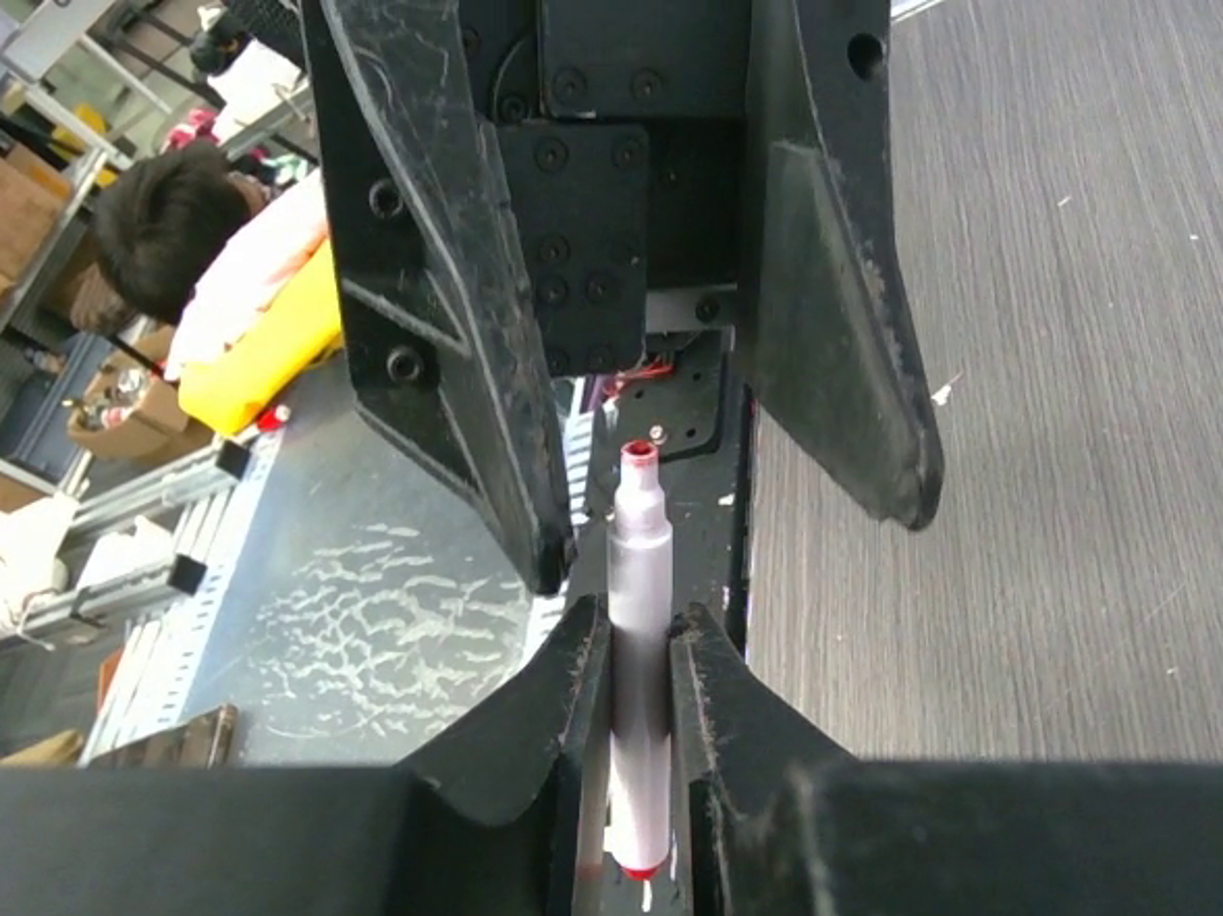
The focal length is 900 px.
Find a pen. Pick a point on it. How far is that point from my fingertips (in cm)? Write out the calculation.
Where the fingertips would meet: at (637, 618), depth ≈ 14.9 cm
Pen: at (638, 551), depth ≈ 12.0 cm
Ahead = object depth - fingertip depth = 12.0 - 14.9 = -2.9 cm
Right of the fingertips ≈ 0.1 cm
Down from the fingertips ≈ -1.2 cm
Distance = sqrt(ahead^2 + right^2 + down^2) = sqrt((-2.9)^2 + 0.1^2 + (-1.2)^2) = 3.1 cm
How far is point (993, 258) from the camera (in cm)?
45.6
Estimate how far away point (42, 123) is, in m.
4.14
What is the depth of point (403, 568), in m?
0.60
